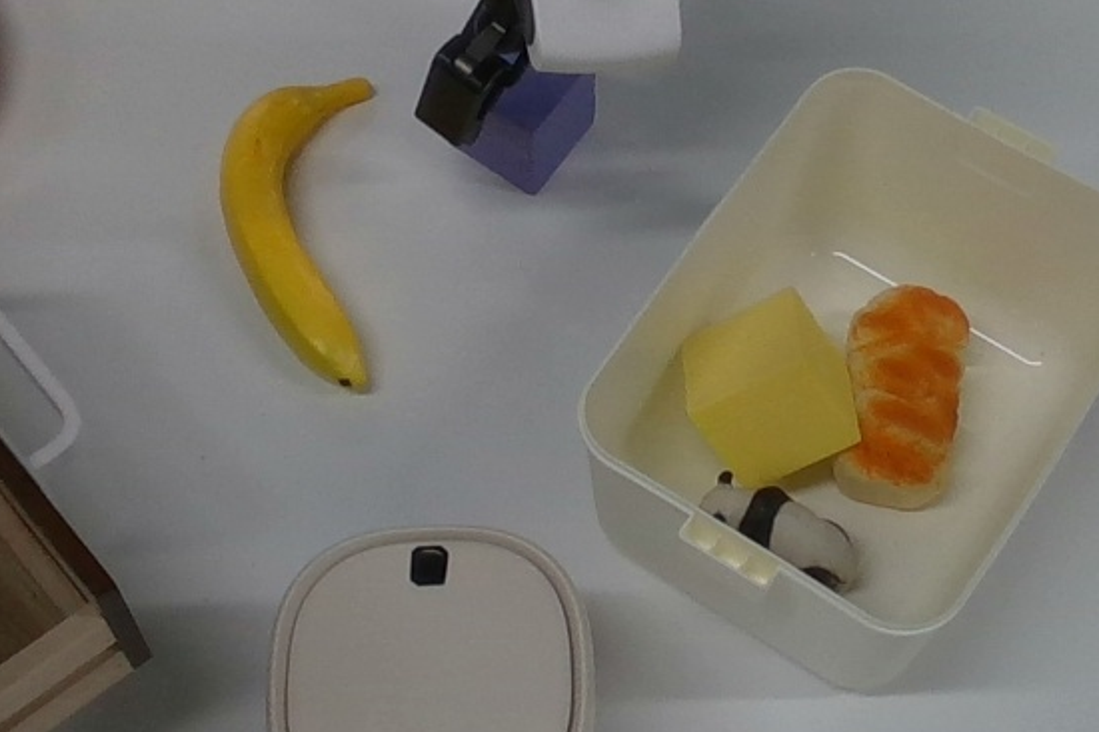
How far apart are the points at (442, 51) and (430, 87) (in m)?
0.03
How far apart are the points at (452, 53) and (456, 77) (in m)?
0.01
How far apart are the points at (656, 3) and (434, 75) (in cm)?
13.8
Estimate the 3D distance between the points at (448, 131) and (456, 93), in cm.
2.9
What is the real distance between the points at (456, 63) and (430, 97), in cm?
3.3
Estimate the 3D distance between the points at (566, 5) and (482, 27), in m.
0.11
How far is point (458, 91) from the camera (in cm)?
83.2
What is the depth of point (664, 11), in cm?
74.2
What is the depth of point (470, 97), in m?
0.83
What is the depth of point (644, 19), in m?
0.74
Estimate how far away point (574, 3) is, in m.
0.73
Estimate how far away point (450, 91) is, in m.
0.84
